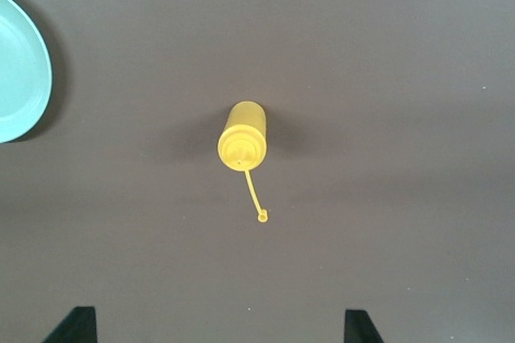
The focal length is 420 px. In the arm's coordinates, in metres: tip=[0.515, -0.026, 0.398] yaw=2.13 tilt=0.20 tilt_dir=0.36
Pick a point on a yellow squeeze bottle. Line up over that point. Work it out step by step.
Yellow squeeze bottle: pixel (243, 140)
Going straight down, the gripper lands at: (248, 145)
Error right in the image ≈ -0.005 m
Error up in the image ≈ 0.005 m
Image right, in the arm's axes = (cos(yaw), sin(yaw)) = (cos(2.13), sin(2.13)) = (-0.531, 0.848)
Image up, in the arm's axes = (-sin(yaw), cos(yaw)) = (-0.848, -0.531)
Move = error right × image right + error up × image up = -0.005 × (-0.531, 0.848) + 0.005 × (-0.848, -0.531) = (-0.002, -0.007) m
New position = tip + move = (0.515, -0.026) + (-0.002, -0.007) = (0.513, -0.033) m
Distance to move = √((-0.002)² + (-0.007)²) = 0.007 m
Lined up already (within 0.02 m)? 0.007 < 0.02, so yes
